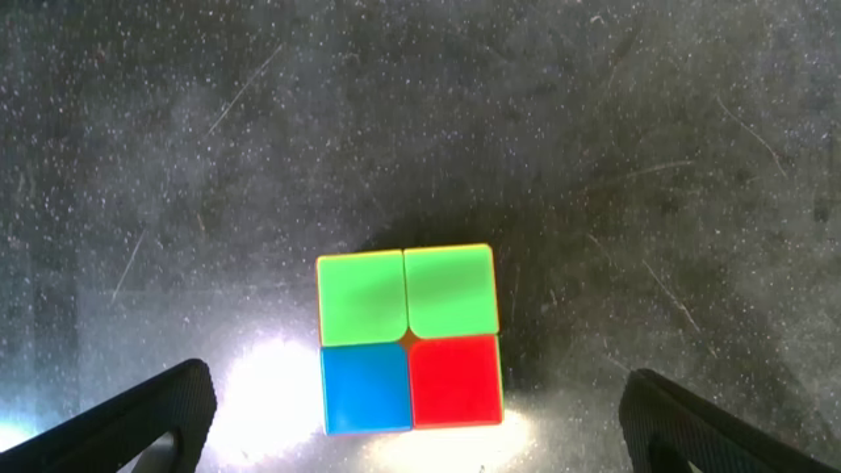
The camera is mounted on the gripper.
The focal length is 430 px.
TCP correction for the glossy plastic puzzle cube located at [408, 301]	left by 0.4 centimeters, up by 0.2 centimeters
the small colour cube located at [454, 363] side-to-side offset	right by 0.9 centimeters
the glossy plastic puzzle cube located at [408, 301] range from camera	12.1 centimeters
